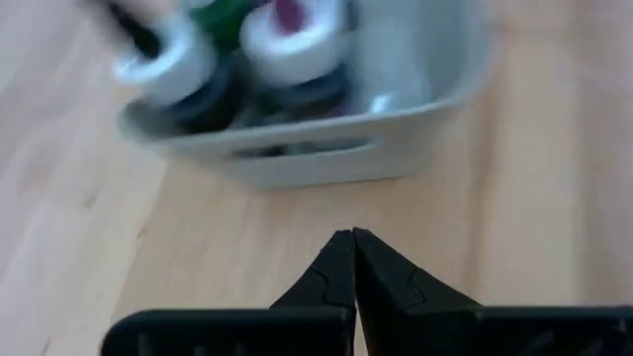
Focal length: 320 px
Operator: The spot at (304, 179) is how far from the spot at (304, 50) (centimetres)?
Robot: 7.9 cm
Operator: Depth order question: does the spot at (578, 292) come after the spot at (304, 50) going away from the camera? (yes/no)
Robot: yes
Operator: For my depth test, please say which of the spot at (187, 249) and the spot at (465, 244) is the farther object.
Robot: the spot at (187, 249)
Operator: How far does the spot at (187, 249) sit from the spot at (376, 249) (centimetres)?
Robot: 14.6 cm
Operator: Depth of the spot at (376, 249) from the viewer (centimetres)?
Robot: 8.7 cm
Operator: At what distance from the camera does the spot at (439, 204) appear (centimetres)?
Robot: 17.4 cm
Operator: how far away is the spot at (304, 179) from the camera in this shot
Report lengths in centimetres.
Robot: 18.2 cm
